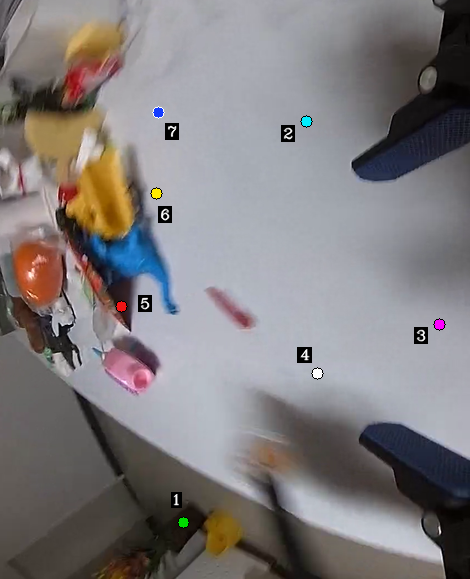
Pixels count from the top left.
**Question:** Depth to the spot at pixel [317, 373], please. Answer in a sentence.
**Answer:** That's 237 mm.

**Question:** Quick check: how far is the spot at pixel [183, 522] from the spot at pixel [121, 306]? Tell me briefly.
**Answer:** Straight line: 2655 mm.

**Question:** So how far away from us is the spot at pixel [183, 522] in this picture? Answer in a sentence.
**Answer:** Its depth is about 2259 mm.

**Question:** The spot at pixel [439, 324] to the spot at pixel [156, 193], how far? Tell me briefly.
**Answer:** About 246 mm.

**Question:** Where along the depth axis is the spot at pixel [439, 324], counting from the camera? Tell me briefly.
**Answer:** Roughly 169 mm.

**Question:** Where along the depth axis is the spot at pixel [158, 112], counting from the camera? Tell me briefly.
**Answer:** Roughly 257 mm.

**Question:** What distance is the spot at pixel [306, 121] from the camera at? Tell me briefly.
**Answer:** Maybe 183 mm.

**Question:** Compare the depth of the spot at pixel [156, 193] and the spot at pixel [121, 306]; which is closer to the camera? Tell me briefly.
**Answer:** Closer: the spot at pixel [156, 193]

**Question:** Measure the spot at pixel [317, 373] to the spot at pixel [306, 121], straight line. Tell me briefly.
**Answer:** Close to 173 mm.

